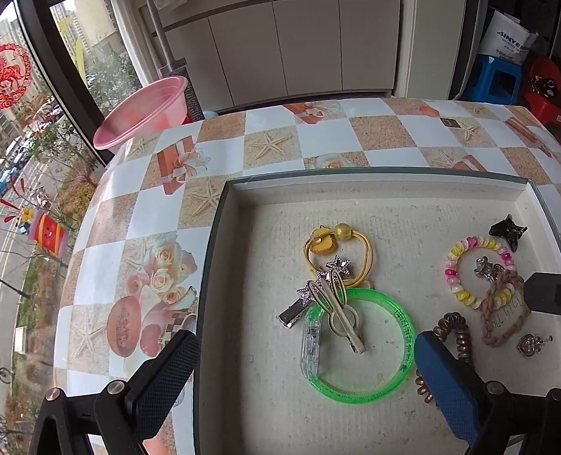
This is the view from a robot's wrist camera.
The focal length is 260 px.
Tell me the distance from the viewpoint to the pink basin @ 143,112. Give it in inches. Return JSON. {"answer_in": 35.1}
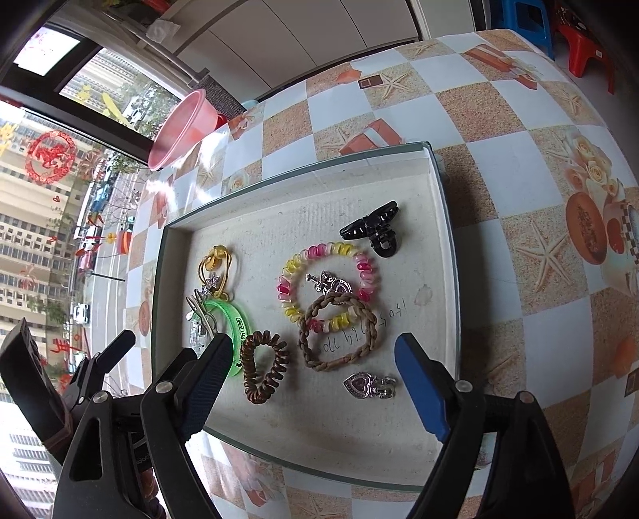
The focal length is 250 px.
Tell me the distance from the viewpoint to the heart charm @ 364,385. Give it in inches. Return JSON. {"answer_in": 5.7}
